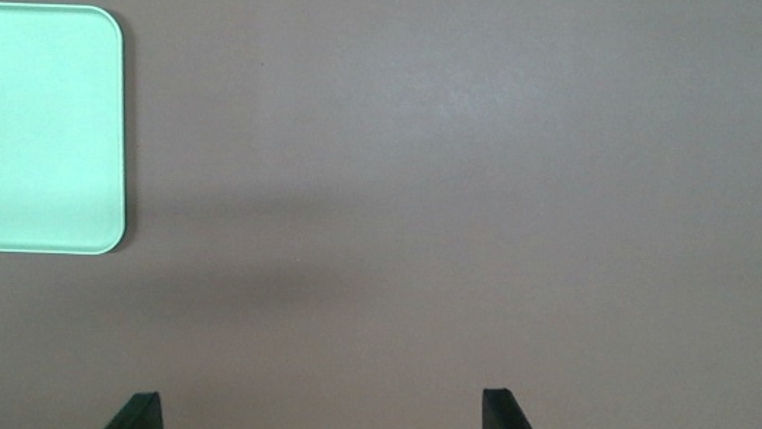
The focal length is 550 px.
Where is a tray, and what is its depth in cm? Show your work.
Location: (16, 121)
Edge pixels: (15, 4), (15, 251)
Span in the image = 251 - 4 = 247 px
Physical span: about 26.6 cm
Distance = focal length * physical span / span in the image = 550 * 26.6 / 247 = 59.2 cm
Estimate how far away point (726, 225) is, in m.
0.601
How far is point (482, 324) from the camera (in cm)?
61.4
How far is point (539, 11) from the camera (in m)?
0.575
